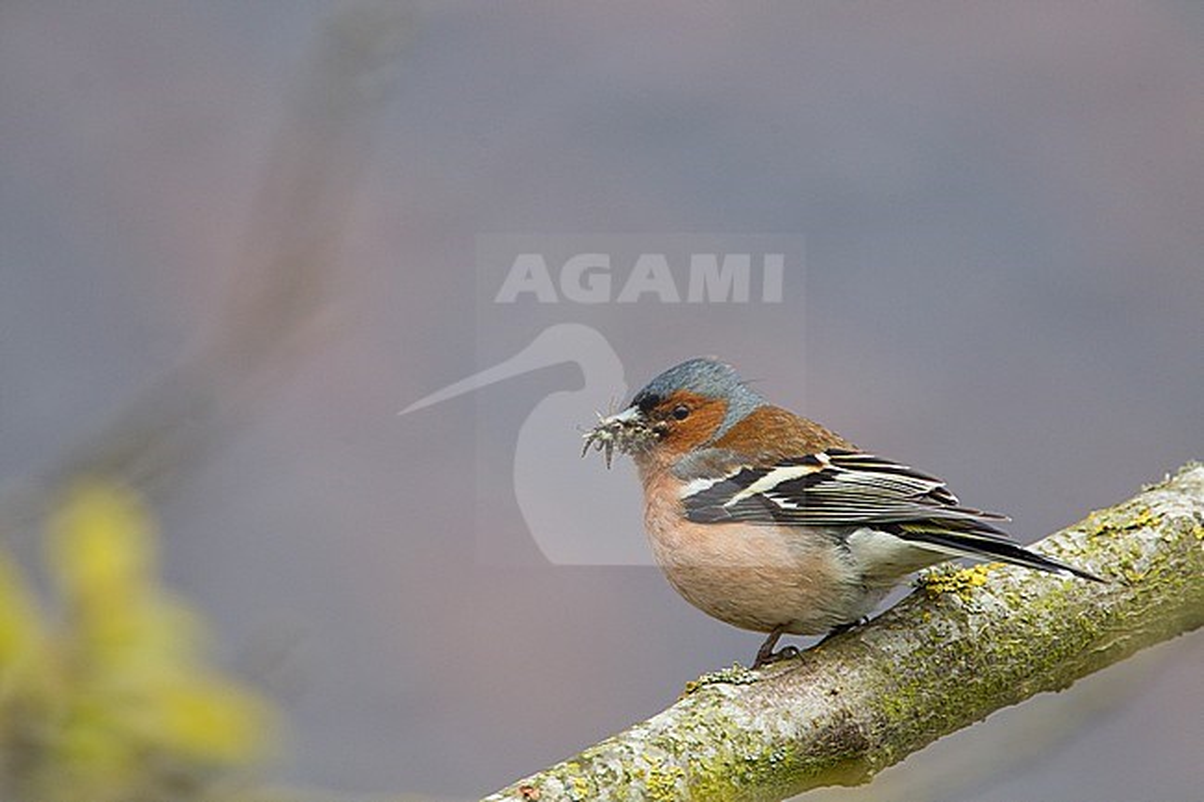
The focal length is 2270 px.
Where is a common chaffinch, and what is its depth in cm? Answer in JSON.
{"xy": [782, 508], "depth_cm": 59.3}
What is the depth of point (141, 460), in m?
0.41
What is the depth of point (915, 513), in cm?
56.8
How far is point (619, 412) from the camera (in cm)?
60.2
